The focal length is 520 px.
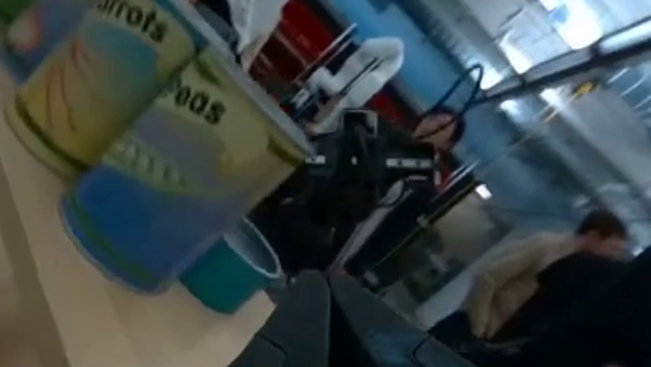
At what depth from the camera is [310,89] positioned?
2864 mm

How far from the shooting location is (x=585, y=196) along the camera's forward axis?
13.931 ft

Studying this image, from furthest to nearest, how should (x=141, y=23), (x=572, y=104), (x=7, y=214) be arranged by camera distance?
(x=572, y=104), (x=141, y=23), (x=7, y=214)

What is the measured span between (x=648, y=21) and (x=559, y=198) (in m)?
1.743

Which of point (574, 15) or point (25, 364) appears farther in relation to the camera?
point (574, 15)

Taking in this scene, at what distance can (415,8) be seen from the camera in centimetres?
443.8

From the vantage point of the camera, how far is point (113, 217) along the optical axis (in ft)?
0.685

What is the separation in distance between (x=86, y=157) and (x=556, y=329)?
28.79 inches

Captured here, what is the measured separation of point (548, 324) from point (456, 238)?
367.0 centimetres

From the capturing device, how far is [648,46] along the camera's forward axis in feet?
9.235

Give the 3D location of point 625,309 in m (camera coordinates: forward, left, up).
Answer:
(0.772, -0.428, -0.181)

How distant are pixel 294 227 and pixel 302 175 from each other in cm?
14.0

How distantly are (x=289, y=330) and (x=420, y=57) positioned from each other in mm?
4565

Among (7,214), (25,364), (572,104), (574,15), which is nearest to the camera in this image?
(7,214)

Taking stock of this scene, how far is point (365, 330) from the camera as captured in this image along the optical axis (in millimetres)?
77

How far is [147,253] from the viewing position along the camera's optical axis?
215 mm

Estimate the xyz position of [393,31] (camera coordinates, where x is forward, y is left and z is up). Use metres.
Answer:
(4.462, -0.550, 1.256)

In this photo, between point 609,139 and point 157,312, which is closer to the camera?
point 157,312

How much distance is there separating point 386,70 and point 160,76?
262.2cm

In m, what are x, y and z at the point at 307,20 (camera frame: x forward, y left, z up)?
(4.329, 0.156, 1.326)

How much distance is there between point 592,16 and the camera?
12.325 feet

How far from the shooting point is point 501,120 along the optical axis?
441.7cm

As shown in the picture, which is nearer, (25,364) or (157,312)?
(157,312)
